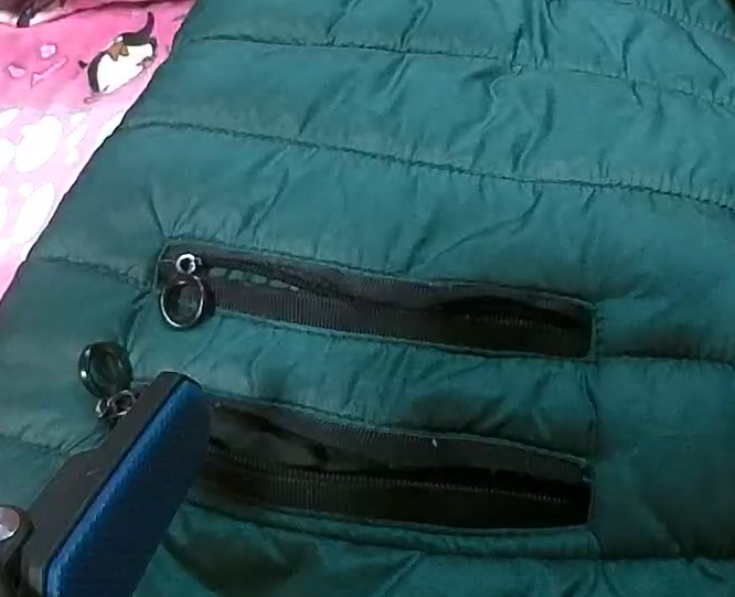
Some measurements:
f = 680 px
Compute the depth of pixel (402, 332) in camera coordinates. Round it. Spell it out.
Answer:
sixteen centimetres
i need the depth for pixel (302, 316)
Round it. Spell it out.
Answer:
seventeen centimetres
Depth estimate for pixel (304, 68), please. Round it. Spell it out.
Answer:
twenty-one centimetres
